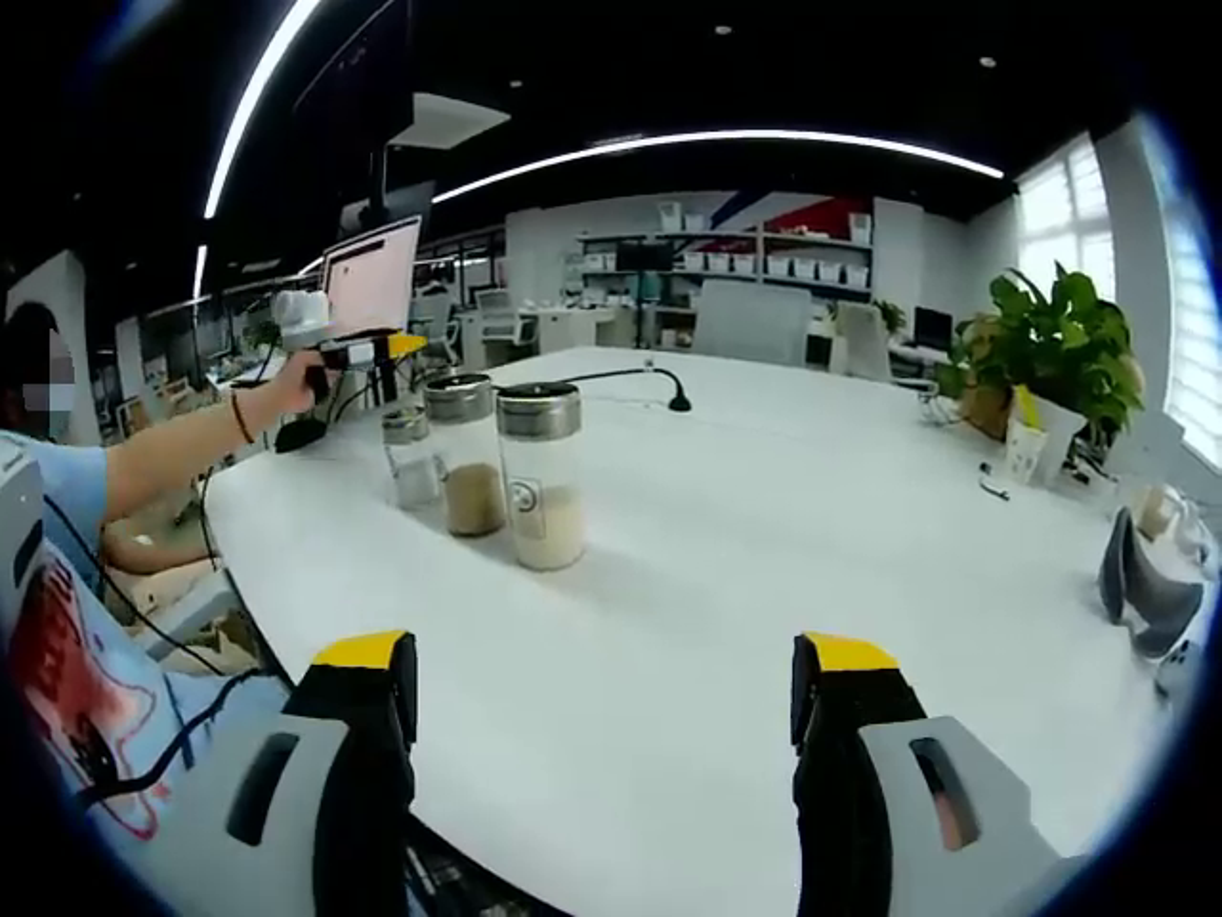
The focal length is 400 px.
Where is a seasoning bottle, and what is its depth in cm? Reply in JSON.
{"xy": [541, 411], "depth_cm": 23.8}
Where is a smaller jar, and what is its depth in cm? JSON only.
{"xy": [405, 428], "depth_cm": 32.9}
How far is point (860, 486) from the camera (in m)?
0.390
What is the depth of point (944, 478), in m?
0.395
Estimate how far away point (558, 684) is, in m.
0.189
